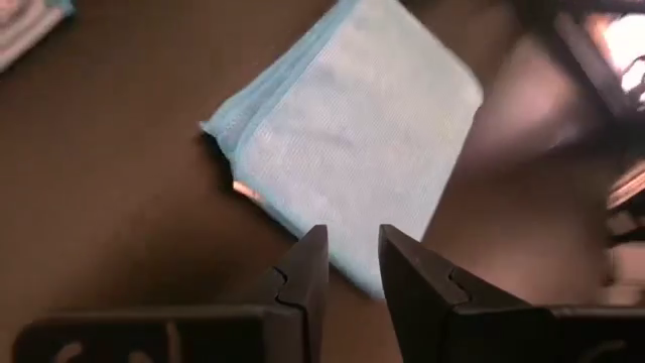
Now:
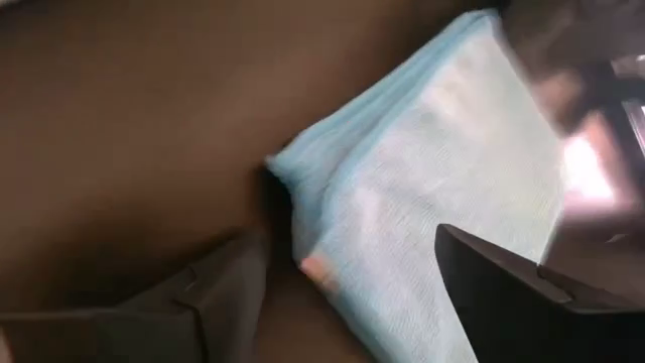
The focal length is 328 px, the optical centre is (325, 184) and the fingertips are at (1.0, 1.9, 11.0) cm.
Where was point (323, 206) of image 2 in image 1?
[239, 149]
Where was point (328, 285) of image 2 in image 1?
[258, 199]
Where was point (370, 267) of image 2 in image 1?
[285, 184]
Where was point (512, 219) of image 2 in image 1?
[419, 140]
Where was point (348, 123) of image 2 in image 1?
[259, 89]
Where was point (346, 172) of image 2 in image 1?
[254, 125]
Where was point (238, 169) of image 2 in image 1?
[185, 136]
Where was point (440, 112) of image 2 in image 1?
[339, 67]
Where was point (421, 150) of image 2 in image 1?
[324, 100]
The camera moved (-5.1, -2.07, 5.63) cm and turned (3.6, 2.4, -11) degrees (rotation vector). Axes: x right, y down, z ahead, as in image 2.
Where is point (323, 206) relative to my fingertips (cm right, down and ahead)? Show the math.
Same point in image 1: (239, 149)
Lens distortion: small
Corrected for the turn = (239, 149) rotated by (-3.6, -2.4, 11) degrees = (231, 152)
Disparity in x = 231 - 323 = -92 px
Pixels from centre = 231 - 325 = -94 px
Depth = (focal length * move right - pixels from centre * move ahead) / disparity = (328 * (-5.1) - (-94) * 5.63) / (-92) = (-1672.8 - (-529.22)) / (-92) = -1143.58 / (-92) = 12.4 cm
Right of the camera = (x - centre x) * depth / focal length = (323 - 325) * 12.4 / 328 = -0.1 cm
Down from the camera = (y - centre y) * depth / focal length = (206 - 184) * 12.4 / 328 = 0.8 cm
From the fingertips = (right, down, depth) - fingertips = (-0.1, 0.8, 12.4) - (1.0, 1.9, 11.0) = (-1.1, -1.1, 1.4) cm
Between the fingers? no
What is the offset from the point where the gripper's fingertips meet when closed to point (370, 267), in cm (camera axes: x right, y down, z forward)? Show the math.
Same point in image 1: (285, 184)
Lens distortion: small
Corrected for the turn = (285, 184) rotated by (-3.6, -2.4, 11) degrees = (270, 196)
Disparity in x = 270 - 370 = -100 px
Pixels from centre = 270 - 325 = -55 px
Depth = (focal length * move right - pixels from centre * move ahead) / disparity = (328 * (-5.1) - (-55) * 5.63) / (-100) = (-1672.8 - (-309.65)) / (-100) = -1363.15 / (-100) = 13.6 cm
Right of the camera = (x - centre x) * depth / focal length = (370 - 325) * 13.6 / 328 = 1.9 cm
Down from the camera = (y - centre y) * depth / focal length = (267 - 184) * 13.6 / 328 = 3.4 cm
From the fingertips = (right, down, depth) - fingertips = (1.9, 3.4, 13.6) - (1.0, 1.9, 11.0) = (0.9, 1.5, 2.6) cm
Between the fingers? no
